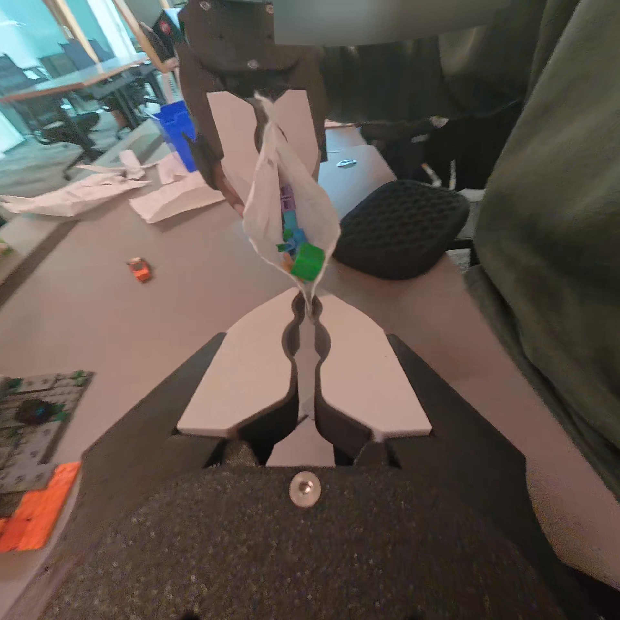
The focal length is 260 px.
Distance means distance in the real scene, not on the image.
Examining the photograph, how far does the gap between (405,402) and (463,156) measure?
109.2cm

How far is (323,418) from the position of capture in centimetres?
7.2

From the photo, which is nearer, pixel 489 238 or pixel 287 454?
pixel 287 454

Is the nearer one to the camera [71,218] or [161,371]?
[161,371]

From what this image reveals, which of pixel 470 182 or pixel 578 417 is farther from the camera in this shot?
pixel 470 182

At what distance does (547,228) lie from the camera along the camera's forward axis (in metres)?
0.169

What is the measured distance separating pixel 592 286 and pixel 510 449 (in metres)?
0.105

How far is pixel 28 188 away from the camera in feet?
9.592

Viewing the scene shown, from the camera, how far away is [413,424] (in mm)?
65

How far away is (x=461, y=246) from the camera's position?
34.7cm

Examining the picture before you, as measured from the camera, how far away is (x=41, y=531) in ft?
0.560

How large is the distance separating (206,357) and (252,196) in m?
0.065

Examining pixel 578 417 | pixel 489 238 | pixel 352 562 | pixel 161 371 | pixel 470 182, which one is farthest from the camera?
pixel 470 182

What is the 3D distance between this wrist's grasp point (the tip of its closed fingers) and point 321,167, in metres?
0.419

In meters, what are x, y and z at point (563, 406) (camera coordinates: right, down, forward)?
(0.164, 0.062, 0.168)

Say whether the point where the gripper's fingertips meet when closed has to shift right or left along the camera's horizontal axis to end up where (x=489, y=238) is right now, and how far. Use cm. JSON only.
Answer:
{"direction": "right", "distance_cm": 15.1}

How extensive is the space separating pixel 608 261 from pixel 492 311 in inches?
3.32

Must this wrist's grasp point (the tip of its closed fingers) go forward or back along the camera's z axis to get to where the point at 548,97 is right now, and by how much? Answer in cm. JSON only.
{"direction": "forward", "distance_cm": 2.5}

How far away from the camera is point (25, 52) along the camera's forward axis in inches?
156.01

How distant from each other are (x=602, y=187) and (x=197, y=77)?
0.237 metres

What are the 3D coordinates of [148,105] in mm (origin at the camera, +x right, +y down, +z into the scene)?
(-2723, -3445, 4373)

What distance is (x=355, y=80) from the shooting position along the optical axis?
24.9cm

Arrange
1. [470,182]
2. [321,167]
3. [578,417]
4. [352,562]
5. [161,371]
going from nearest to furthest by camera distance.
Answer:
[352,562] < [578,417] < [161,371] < [321,167] < [470,182]

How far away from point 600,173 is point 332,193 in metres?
0.316

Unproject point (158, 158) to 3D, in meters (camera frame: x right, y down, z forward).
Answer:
(-0.413, -0.412, 0.707)

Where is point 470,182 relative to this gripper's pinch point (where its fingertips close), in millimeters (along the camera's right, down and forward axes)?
(572, -443, 779)

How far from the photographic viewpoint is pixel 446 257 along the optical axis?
0.925 feet
